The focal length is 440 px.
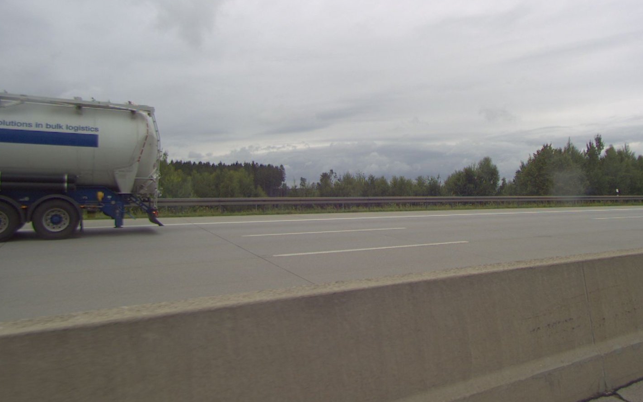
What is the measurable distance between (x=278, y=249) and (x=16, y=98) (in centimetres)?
810

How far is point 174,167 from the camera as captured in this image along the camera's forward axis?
45.6 ft

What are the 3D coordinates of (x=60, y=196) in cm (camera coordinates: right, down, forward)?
(-717, -14, 1272)

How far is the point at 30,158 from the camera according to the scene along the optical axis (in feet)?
39.8

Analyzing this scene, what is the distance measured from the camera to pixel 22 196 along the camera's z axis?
487 inches

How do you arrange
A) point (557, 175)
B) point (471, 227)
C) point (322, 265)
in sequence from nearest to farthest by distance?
point (322, 265)
point (471, 227)
point (557, 175)

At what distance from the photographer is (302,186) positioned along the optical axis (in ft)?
253

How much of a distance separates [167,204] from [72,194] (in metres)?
2.51

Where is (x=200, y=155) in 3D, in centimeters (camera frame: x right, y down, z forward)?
(-387, -142, 1448)

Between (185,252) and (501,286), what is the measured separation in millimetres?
8399

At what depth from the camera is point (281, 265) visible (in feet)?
28.7

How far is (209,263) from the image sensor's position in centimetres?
892

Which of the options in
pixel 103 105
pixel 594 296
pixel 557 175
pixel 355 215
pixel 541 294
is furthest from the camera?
pixel 557 175

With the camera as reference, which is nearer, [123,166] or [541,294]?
[541,294]

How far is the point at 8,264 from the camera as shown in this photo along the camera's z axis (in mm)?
8818

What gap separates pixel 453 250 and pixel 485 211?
12.4 metres

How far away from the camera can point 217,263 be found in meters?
9.00

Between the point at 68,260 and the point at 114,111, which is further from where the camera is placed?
the point at 114,111

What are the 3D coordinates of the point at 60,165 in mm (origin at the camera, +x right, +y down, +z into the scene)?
(-7076, -946, 12526)

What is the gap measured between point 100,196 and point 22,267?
487cm

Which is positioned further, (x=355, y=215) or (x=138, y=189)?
(x=355, y=215)

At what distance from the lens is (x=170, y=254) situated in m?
9.98

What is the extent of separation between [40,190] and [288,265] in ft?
26.5
